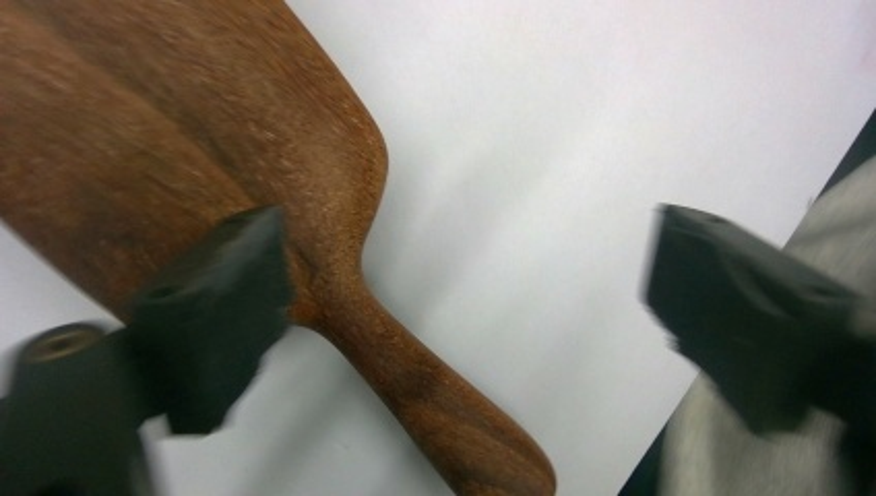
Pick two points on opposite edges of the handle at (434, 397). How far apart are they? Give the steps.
Actual size ≈ 2.0 cm
Opposite edges: (405, 427), (457, 375)
Size in the image = √((457 − 405)² + (427 − 375)²) = 74 px
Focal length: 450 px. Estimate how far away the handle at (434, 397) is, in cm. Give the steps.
Depth = focal length × actual size ÷ size in the image = 450 × 2.0 ÷ 74 = 12.2 cm
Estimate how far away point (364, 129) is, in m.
0.11
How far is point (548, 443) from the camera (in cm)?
16.4
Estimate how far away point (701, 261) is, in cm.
7.6
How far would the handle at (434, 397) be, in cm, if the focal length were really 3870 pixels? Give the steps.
Depth = focal length × actual size ÷ size in the image = 3870 × 2.0 ÷ 74 = 104.6 cm
